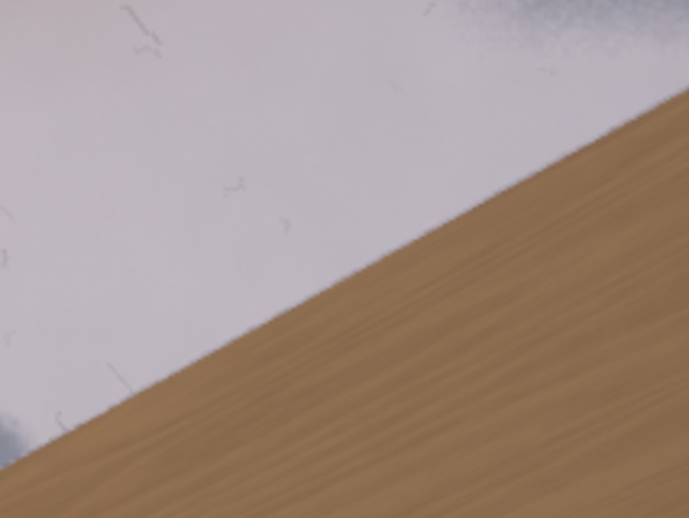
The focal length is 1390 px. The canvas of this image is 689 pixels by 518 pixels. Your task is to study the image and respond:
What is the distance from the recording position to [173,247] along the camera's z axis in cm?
25.1

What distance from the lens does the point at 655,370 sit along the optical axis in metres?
1.073

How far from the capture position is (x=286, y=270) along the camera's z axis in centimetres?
25.6

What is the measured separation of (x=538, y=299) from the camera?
1028 millimetres

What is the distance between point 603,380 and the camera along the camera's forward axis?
1.073m

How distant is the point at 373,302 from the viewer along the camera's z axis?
3.327ft
